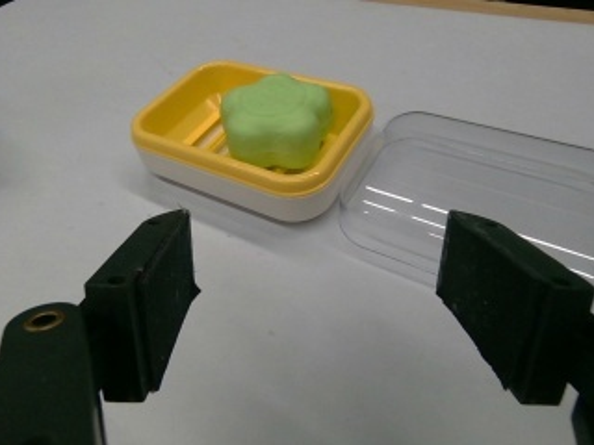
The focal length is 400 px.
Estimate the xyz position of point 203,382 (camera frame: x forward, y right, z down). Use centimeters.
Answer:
(17.0, -4.0, 6.9)

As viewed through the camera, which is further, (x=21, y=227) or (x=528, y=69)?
(x=528, y=69)

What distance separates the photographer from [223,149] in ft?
0.832

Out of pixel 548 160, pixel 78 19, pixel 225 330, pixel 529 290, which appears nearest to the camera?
pixel 529 290

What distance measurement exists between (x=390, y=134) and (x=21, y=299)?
23.5 centimetres

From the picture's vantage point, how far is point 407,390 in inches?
6.43

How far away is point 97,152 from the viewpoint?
28.0 cm

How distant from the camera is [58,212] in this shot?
9.59 inches

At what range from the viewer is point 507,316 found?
77mm

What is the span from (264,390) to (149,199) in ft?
0.455

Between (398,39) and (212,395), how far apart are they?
315 millimetres

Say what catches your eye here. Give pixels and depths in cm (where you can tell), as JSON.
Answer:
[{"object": "green soap", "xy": [275, 119], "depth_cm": 21.2}, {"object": "clear lid", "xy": [490, 195]}, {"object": "yellow soap dish", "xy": [260, 175], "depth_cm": 19.9}]

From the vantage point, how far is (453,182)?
0.765 ft

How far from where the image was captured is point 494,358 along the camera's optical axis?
0.081 metres

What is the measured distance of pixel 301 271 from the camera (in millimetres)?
203

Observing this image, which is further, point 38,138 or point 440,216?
point 38,138

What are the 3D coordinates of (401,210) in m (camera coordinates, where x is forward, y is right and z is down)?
(0.223, 0.057, -0.007)
